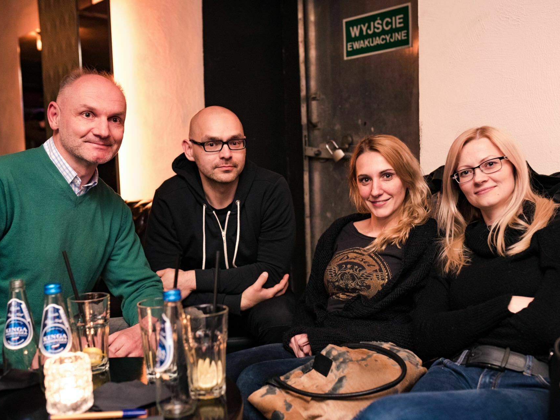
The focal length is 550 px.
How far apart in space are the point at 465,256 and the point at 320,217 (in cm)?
212

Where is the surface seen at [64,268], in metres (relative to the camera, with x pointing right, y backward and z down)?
(-0.72, -1.84, 0.19)

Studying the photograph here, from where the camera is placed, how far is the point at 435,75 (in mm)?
2467

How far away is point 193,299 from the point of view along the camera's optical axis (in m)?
2.38

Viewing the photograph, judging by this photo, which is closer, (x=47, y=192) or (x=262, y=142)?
(x=47, y=192)

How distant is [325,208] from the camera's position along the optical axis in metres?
3.94

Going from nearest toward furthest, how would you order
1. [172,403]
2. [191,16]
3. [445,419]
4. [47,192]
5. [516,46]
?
[172,403] < [445,419] < [47,192] < [516,46] < [191,16]

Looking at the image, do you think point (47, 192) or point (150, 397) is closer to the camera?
point (150, 397)

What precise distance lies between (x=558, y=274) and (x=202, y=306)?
42.0 inches

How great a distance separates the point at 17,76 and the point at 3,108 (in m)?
0.43

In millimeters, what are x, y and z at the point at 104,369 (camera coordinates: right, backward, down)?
(-437, -1370, 396)

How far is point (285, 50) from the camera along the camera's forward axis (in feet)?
13.2

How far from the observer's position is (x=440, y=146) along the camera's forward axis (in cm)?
246

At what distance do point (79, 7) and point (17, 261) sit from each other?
229cm

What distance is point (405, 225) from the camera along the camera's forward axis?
204cm

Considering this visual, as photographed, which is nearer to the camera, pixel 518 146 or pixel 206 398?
pixel 206 398

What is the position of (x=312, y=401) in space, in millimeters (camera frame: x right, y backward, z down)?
(87, -1467, 512)

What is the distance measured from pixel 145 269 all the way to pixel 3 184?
57cm

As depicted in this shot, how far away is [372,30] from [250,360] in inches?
94.0

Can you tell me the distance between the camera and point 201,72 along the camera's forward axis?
12.4 feet

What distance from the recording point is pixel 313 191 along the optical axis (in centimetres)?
395

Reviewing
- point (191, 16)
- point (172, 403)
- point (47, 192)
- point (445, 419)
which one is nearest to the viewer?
point (172, 403)

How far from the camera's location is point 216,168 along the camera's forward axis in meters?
2.46
